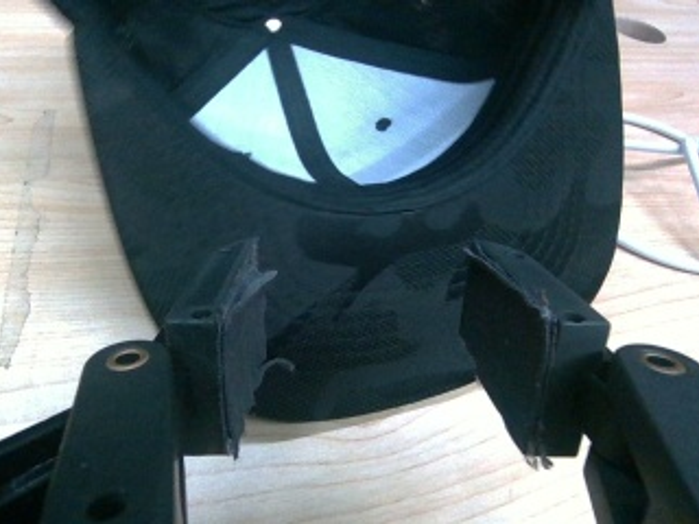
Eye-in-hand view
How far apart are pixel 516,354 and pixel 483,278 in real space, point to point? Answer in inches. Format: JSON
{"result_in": 0.7}
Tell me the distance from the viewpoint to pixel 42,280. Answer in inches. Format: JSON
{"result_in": 6.8}
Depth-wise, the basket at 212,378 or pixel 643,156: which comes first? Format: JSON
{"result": null}
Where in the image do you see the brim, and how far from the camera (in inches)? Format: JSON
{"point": [372, 306], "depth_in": 6.7}
